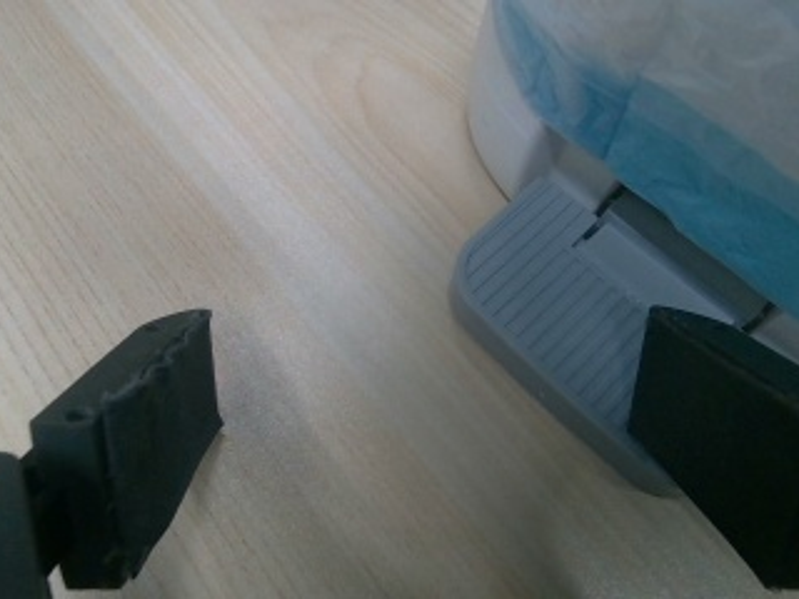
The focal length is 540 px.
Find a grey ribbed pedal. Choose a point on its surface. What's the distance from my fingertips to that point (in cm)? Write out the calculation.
Where the fingertips would meet: pixel (416, 341), depth ~ 11.2 cm
Grey ribbed pedal: pixel (540, 305), depth ~ 10.9 cm
Ahead = object depth - fingertip depth = 10.9 - 11.2 = -0.3 cm
Right of the fingertips ~ 2.5 cm
Down from the fingertips ~ -0.7 cm
Total distance = sqrt(ahead**2 + right**2 + down**2) = sqrt((-0.3)**2 + 2.5**2 + (-0.7)**2) = 2.6 cm
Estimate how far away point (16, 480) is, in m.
0.056
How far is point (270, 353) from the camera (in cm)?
11.1
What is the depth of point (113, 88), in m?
0.143
